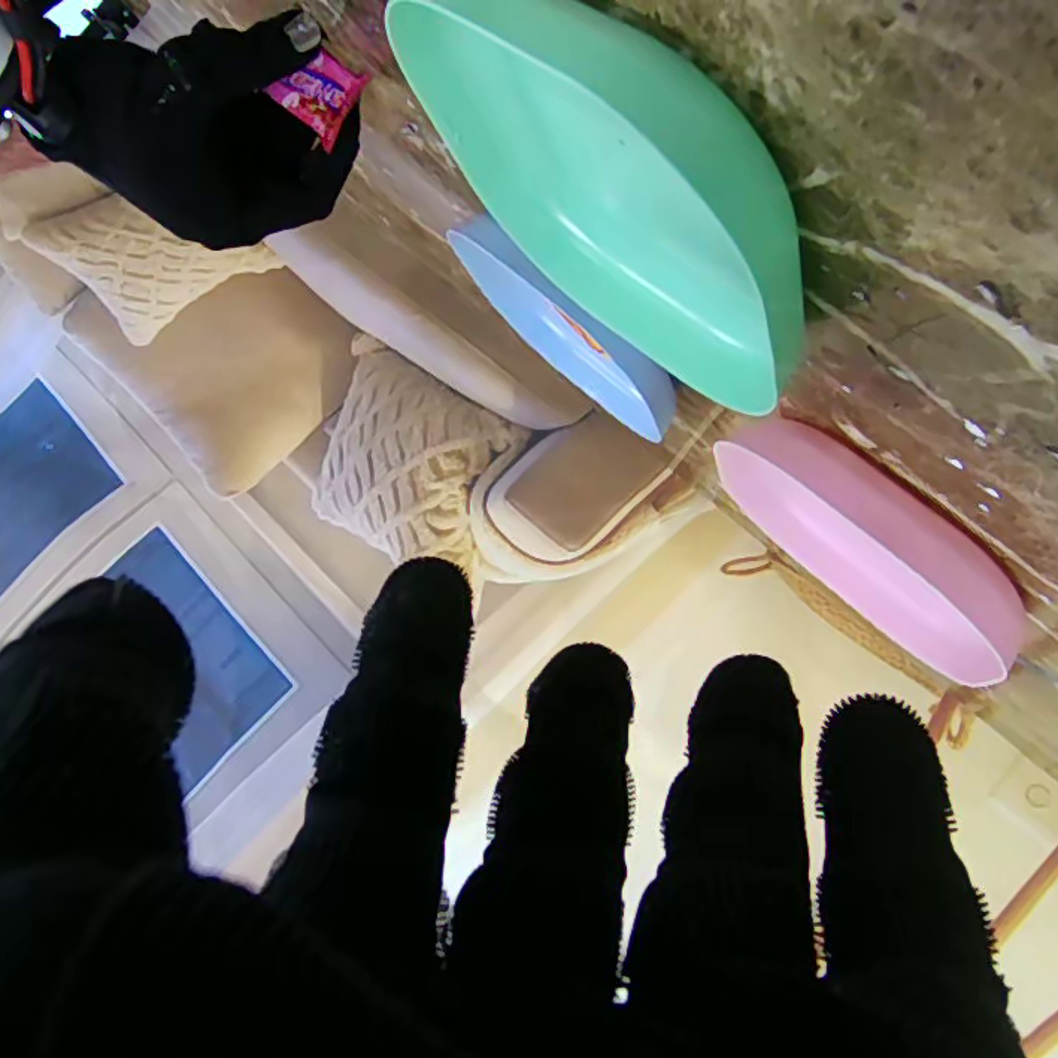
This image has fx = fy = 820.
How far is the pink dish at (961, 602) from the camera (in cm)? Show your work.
Actual size: about 11.5 cm
Edge pixels: (737, 433), (1016, 656)
Size in the image = sqrt((1016 - 737)^2 + (656 - 433)^2) = 357 px
Distance from the camera = focal length * actual size / size in the image = 820 * 11.5 / 357 = 26.4 cm
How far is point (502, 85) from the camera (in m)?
0.226
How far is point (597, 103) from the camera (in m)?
0.158
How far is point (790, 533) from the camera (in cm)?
37.1
